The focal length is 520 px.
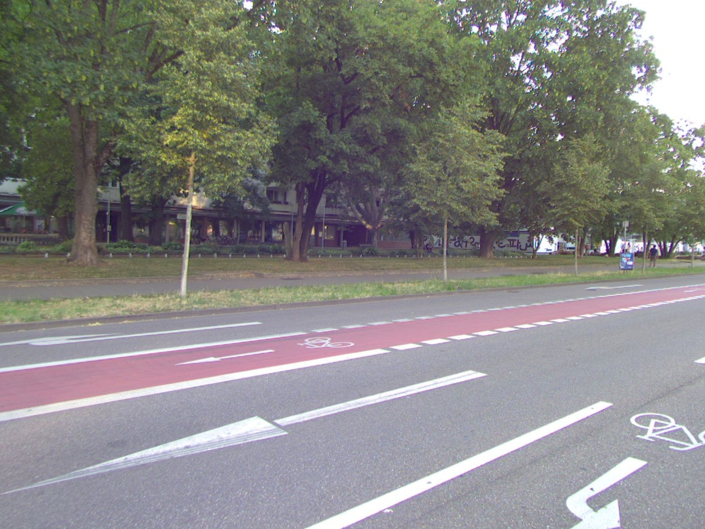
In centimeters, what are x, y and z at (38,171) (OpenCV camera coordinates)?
(-1346, -382, 2143)

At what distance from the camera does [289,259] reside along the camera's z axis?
76.6ft

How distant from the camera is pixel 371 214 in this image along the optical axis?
53493mm

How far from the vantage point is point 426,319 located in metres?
10.6

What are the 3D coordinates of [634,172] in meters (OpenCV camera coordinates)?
(21.62, -6.82, 40.44)

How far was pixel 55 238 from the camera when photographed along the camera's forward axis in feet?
103

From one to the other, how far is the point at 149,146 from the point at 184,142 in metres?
0.76

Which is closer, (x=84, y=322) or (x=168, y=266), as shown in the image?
(x=84, y=322)

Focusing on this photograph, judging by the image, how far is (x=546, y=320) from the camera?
10.7 metres

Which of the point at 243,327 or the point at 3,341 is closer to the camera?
the point at 3,341

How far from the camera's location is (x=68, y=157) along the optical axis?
57.9ft

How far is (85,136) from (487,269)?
64.0 ft

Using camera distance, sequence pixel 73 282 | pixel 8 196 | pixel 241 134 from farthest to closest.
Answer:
1. pixel 8 196
2. pixel 73 282
3. pixel 241 134

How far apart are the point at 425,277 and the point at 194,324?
12.3 metres

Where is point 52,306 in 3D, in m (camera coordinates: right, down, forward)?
(-5.85, 0.79, 9.85)

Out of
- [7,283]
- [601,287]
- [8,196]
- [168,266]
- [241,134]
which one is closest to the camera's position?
[241,134]

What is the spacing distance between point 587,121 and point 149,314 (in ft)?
78.6

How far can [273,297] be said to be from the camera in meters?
13.2

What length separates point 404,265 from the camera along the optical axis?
2481 cm

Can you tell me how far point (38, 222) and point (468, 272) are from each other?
3916 centimetres

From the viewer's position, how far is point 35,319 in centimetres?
909

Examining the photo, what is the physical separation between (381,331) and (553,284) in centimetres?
1454

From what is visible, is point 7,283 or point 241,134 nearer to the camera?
point 241,134
